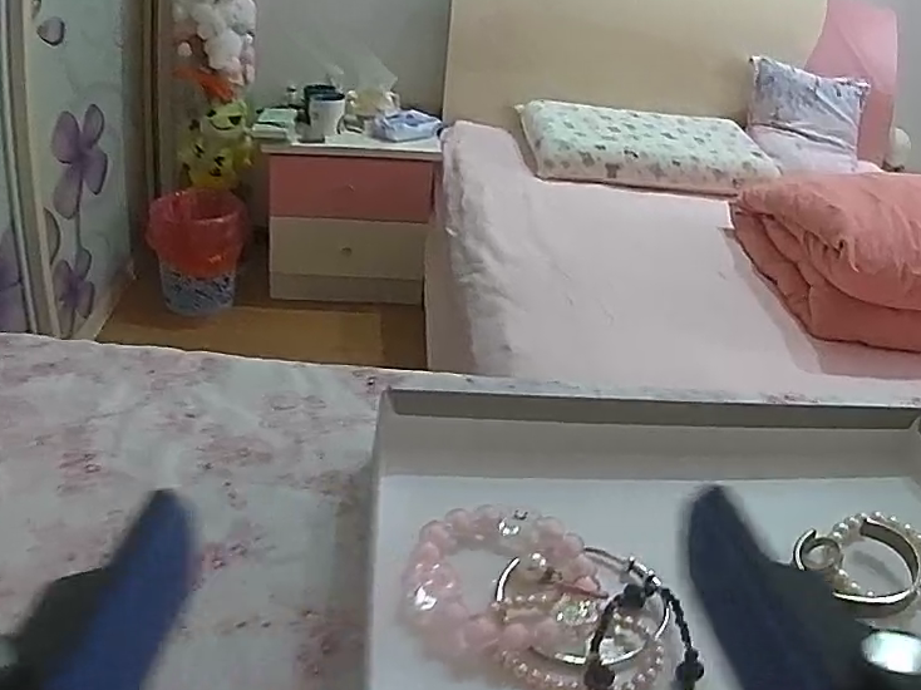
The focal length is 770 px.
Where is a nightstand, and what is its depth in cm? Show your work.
Pixel: (349, 203)
Edges: (347, 300), (352, 133)
Span in the image = sqrt((352 - 347)^2 + (300 - 133)^2) = 167 px
Actual span: about 45.7 cm
Distance from the camera = focal length * actual span / span in the image = 770 * 45.7 / 167 = 210.7 cm
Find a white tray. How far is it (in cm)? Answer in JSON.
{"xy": [620, 469], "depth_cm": 38.3}
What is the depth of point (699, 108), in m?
2.194
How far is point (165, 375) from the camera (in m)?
0.432
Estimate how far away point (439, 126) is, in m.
2.140
